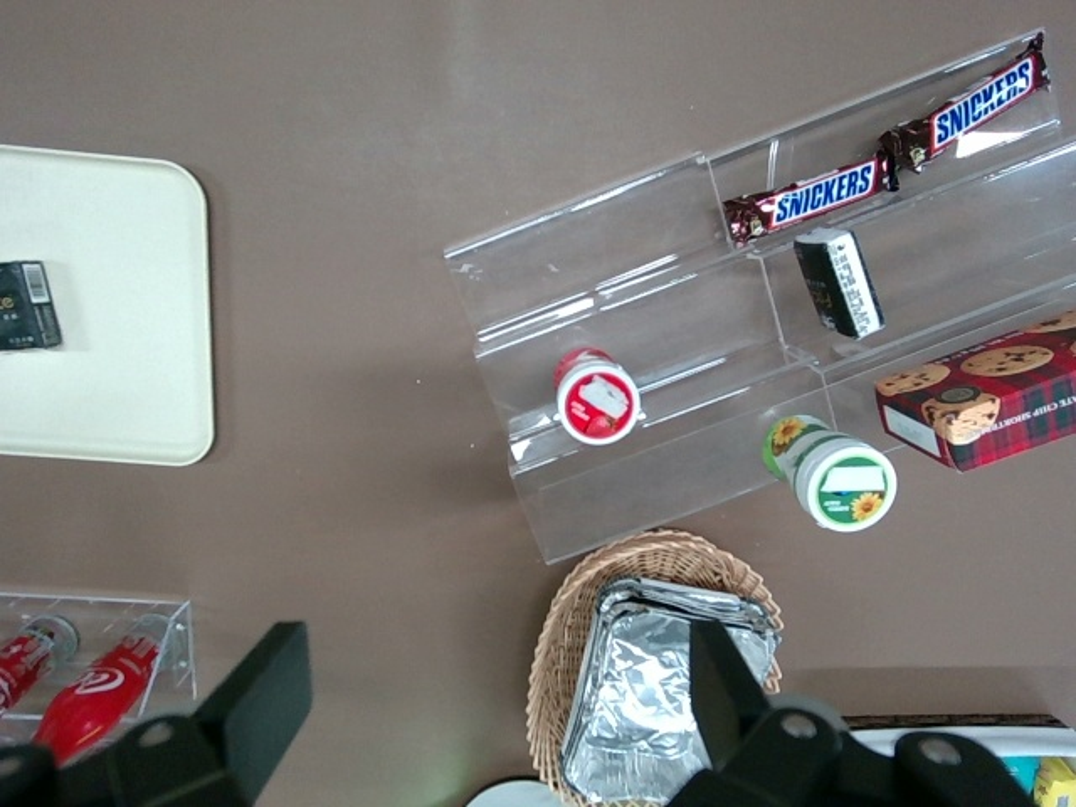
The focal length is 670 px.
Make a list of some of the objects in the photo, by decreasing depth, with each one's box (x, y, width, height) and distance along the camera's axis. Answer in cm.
1. wicker basket: [526, 530, 256, 275], 60.9 cm
2. clear plastic tray: [446, 35, 630, 527], 57.5 cm
3. silver foil package: [562, 578, 216, 226], 56.0 cm
4. chocolate bar: [723, 151, 166, 94], 50.2 cm
5. small black box: [794, 229, 90, 109], 43.5 cm
6. white round container: [555, 348, 86, 98], 41.0 cm
7. white round container: [763, 415, 133, 118], 36.6 cm

